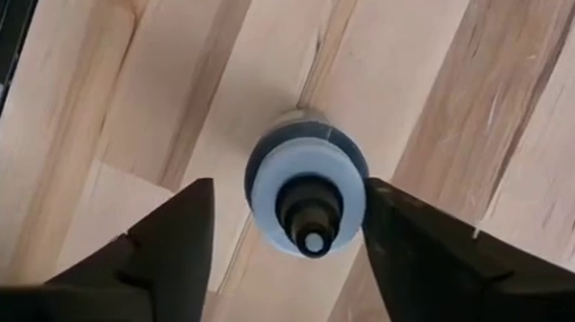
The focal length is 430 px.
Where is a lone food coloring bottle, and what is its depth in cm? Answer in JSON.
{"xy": [307, 186], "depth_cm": 9.7}
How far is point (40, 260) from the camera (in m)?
0.21
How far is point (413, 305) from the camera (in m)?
0.08
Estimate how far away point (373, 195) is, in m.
0.10
